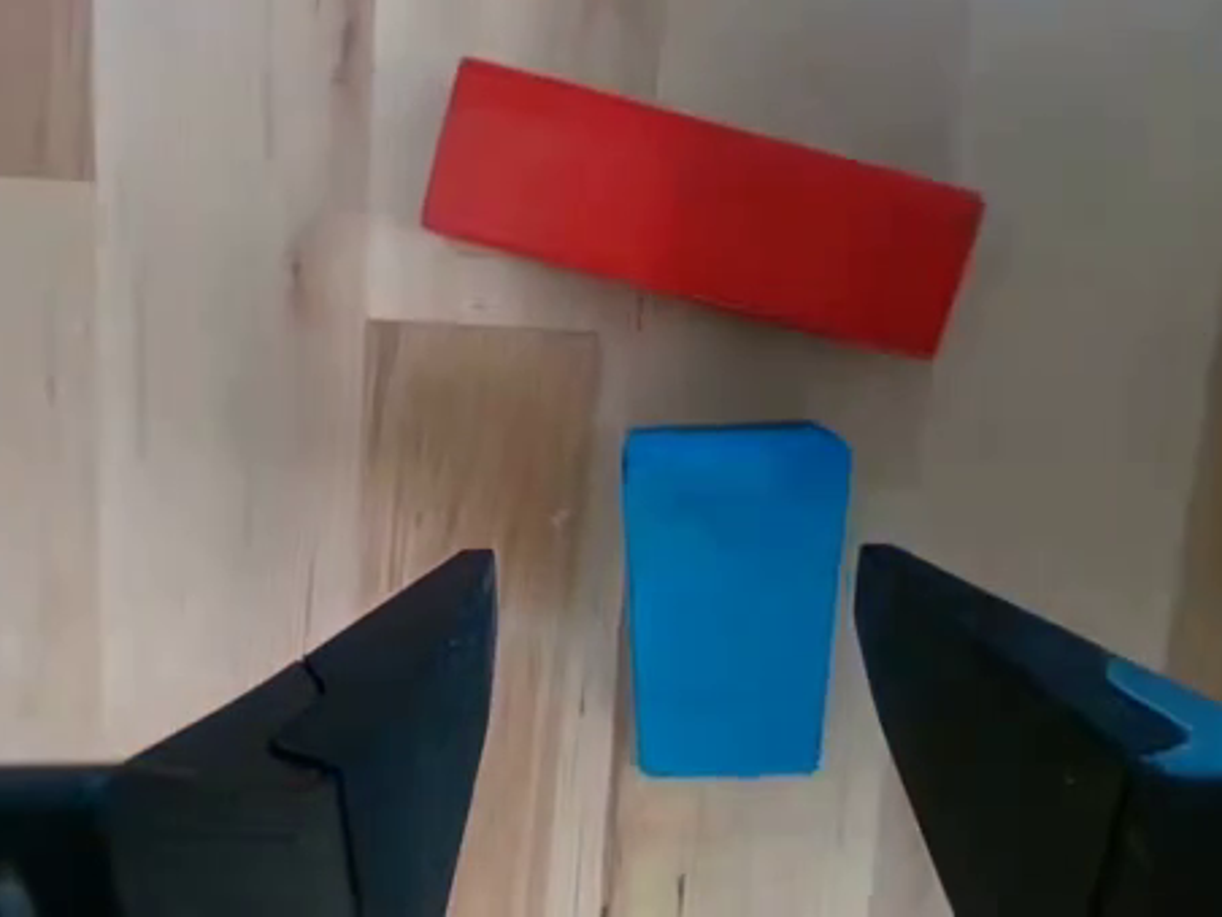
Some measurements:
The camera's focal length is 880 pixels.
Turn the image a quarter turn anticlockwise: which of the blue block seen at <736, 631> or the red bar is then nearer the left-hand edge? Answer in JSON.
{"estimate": "the red bar"}
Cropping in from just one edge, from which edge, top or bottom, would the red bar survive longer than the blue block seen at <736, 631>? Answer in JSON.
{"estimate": "bottom"}
